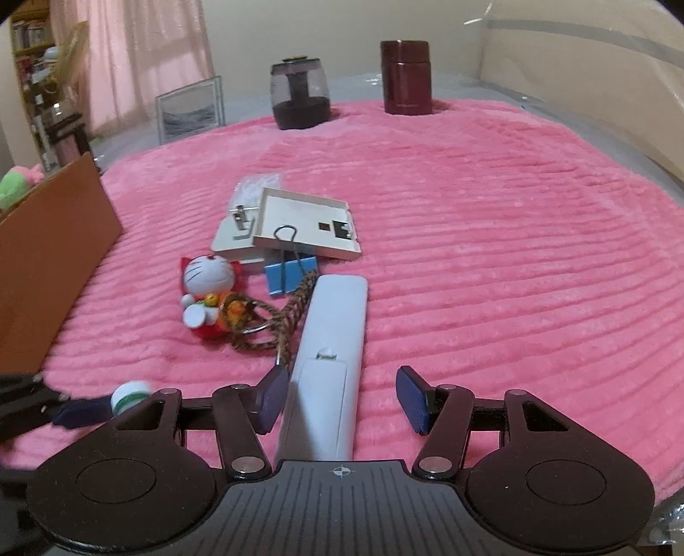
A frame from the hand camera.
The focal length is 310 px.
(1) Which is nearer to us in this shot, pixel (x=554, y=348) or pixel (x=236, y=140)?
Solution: pixel (x=554, y=348)
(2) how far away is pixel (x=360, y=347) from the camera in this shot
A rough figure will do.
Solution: about 0.19 m
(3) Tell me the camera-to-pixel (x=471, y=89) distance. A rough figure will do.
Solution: about 0.96 m
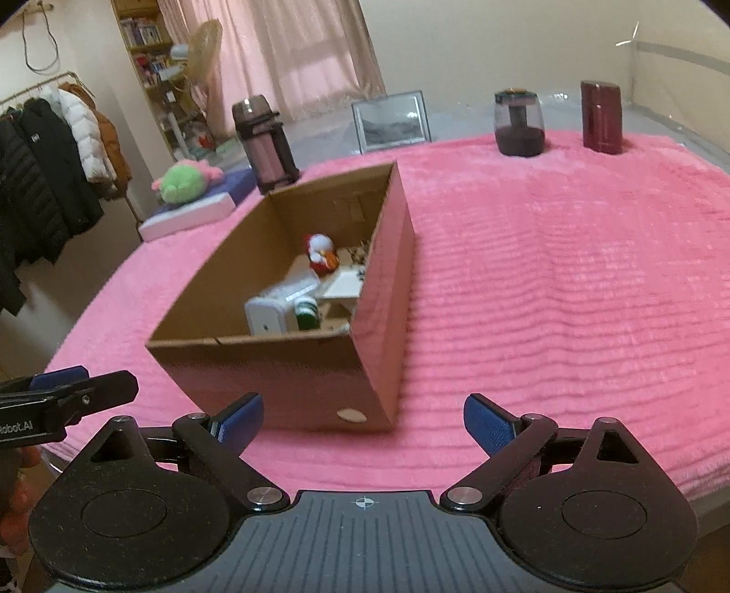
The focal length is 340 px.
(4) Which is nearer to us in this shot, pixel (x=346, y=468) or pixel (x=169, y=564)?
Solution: pixel (x=169, y=564)
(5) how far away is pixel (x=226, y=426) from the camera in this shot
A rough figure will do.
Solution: about 0.10 m
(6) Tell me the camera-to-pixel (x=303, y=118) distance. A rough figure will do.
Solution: about 2.03 m
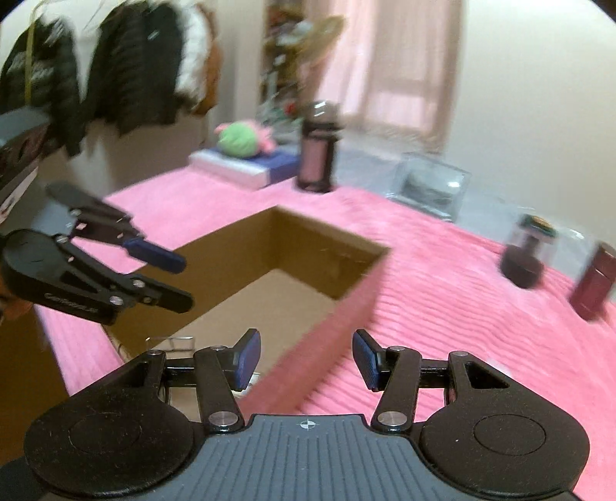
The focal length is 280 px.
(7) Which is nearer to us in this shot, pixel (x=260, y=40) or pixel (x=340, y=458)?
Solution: pixel (x=340, y=458)
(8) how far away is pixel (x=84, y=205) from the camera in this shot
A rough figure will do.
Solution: about 0.16 m
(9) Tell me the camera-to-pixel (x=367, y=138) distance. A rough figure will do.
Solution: about 2.02 m
